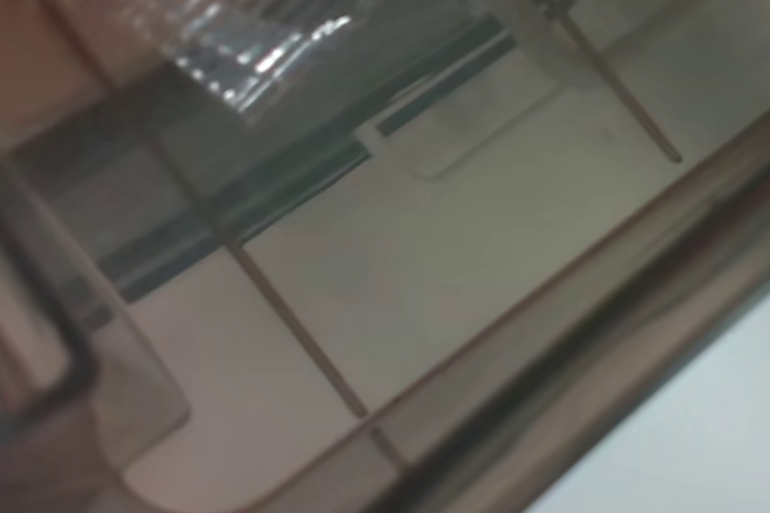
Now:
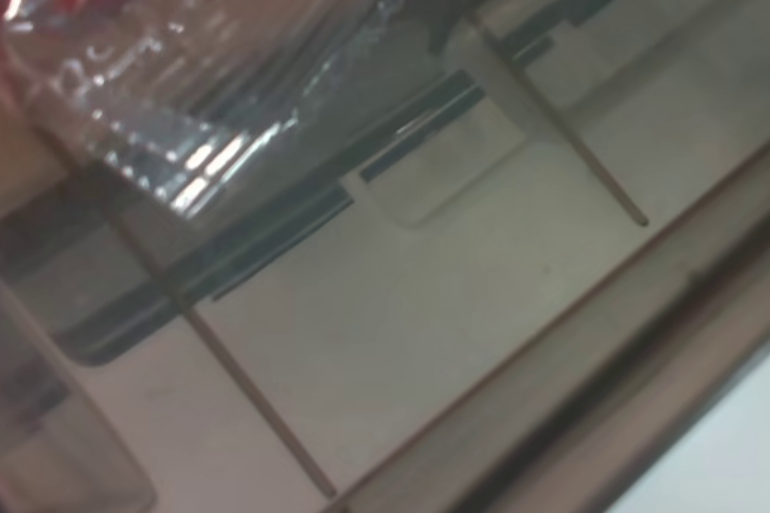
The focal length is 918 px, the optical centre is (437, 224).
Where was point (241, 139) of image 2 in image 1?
[293, 36]
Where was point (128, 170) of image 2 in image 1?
[182, 61]
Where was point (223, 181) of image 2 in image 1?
[275, 76]
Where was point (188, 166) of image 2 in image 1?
[240, 61]
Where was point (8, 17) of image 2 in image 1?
out of view
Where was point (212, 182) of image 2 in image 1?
[264, 78]
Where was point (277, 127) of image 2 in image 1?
[330, 25]
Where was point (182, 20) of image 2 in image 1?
out of view
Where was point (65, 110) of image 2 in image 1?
out of view
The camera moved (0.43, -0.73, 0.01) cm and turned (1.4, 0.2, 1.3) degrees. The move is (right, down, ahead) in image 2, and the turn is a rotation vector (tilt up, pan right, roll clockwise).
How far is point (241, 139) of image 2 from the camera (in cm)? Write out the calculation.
In image 1: (293, 36)
Lens distortion: small
Without the rotation = (293, 36) rotated by (-1.4, -0.2, -1.3) degrees = (286, 62)
Disparity in y = 62 - 139 = -77 px
Pixels from centre = 62 - 224 = -162 px
Depth = (focal length * move down - pixels from centre * move ahead) / disparity = (918 * (-0.73) - (-162) * 0.01) / (-77) = (-670.14 - (-1.62)) / (-77) = -668.52 / (-77) = 8.7 cm
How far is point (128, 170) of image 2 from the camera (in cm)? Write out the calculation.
In image 1: (182, 61)
Lens distortion: small
Without the rotation = (182, 61) rotated by (-1.4, -0.2, -1.3) degrees = (176, 90)
Disparity in y = 90 - 170 = -80 px
Pixels from centre = 90 - 224 = -134 px
Depth = (focal length * move down - pixels from centre * move ahead) / disparity = (918 * (-0.73) - (-134) * 0.01) / (-80) = (-670.14 - (-1.34)) / (-80) = -668.8 / (-80) = 8.4 cm
